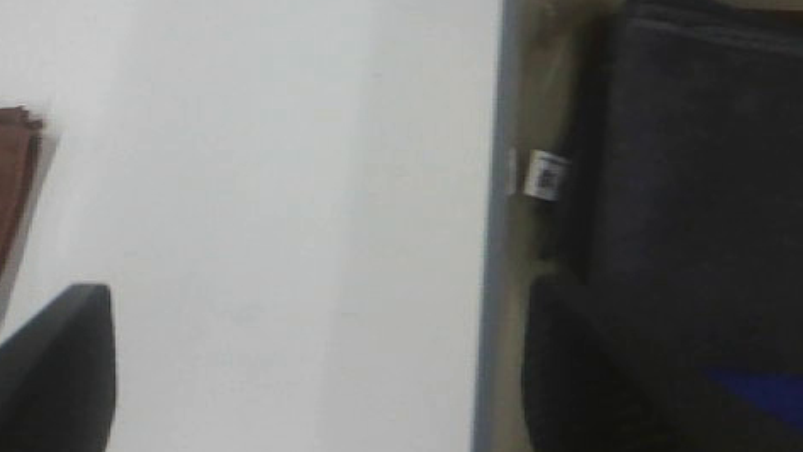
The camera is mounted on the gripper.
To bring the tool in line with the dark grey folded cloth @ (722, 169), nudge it right.
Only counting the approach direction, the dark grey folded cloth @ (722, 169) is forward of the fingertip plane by 287 millimetres.
